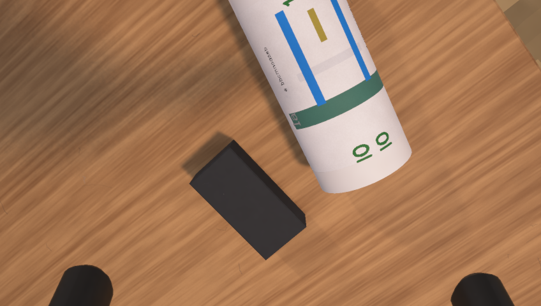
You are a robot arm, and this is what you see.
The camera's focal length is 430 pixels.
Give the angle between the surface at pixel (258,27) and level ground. about 44 deg
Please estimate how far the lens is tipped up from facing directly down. about 14 deg
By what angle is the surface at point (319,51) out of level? about 5 deg
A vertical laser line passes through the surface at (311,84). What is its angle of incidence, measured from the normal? about 15 deg
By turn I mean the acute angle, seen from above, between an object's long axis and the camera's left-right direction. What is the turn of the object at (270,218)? about 47 deg
